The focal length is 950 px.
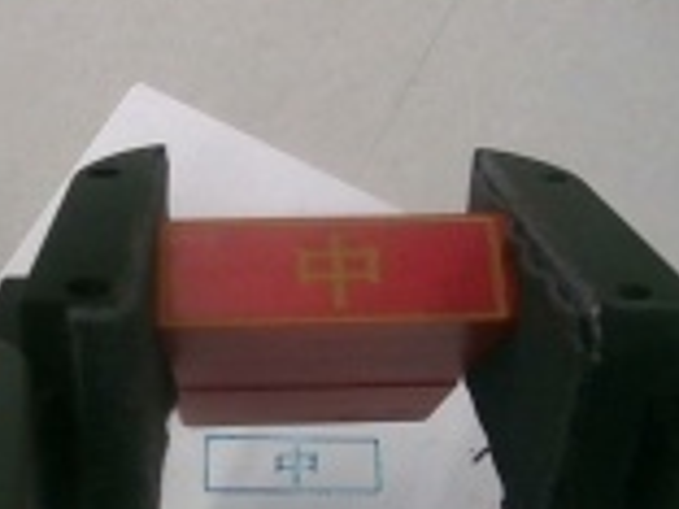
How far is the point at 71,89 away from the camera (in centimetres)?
18.5

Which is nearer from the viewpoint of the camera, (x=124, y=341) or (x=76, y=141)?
(x=124, y=341)

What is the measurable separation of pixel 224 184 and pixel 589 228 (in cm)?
9.9

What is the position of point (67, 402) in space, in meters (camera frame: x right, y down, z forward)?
(-0.023, 0.013, 0.079)

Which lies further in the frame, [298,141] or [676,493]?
[298,141]

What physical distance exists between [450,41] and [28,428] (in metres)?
0.156

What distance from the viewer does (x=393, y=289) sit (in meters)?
0.096

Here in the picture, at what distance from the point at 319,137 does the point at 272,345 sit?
0.321 feet

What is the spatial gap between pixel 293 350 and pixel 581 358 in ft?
0.098

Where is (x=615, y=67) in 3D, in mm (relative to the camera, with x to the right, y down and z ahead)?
(58, -39, 210)

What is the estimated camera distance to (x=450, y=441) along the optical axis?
0.544 feet

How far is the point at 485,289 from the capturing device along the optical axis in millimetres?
98

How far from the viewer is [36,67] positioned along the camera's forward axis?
0.609 feet

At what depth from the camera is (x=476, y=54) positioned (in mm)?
205

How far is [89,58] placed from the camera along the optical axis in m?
0.188

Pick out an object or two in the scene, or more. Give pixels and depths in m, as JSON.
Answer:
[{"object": "red block", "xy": [332, 293], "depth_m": 0.095}]

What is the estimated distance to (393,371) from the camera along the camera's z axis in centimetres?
10.6
